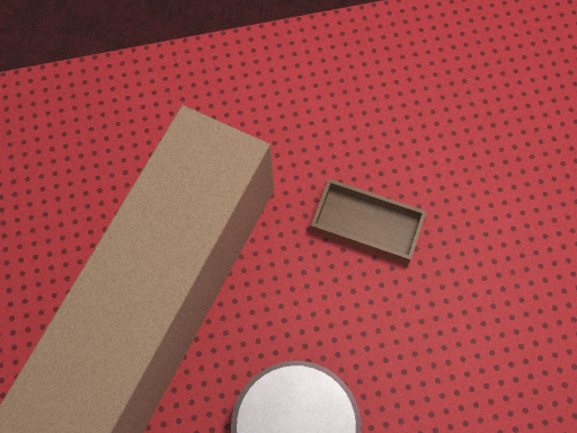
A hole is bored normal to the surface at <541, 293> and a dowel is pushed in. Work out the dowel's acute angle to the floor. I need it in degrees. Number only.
90
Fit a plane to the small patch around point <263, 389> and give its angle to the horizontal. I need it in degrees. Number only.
0
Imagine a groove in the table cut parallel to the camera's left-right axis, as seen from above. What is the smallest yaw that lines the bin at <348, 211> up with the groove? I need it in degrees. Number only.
20
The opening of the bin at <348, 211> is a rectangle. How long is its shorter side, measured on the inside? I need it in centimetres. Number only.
3
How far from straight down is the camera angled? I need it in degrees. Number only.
20
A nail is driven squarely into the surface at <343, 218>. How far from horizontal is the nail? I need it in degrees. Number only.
90
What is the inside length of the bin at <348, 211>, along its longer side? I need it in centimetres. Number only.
7
